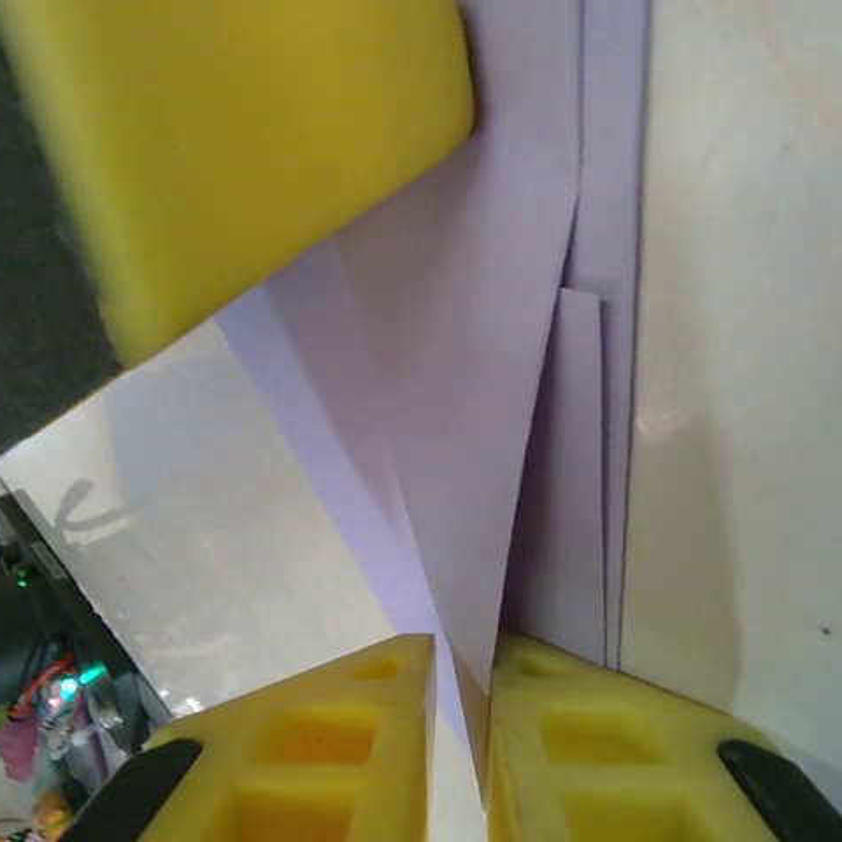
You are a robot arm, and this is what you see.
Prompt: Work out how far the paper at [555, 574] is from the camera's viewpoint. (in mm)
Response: Somewhere near 79 millimetres.

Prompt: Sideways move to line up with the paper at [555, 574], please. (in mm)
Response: Close to 11 millimetres to the right.

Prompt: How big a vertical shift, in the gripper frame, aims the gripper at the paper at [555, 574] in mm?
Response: About 21 millimetres up.

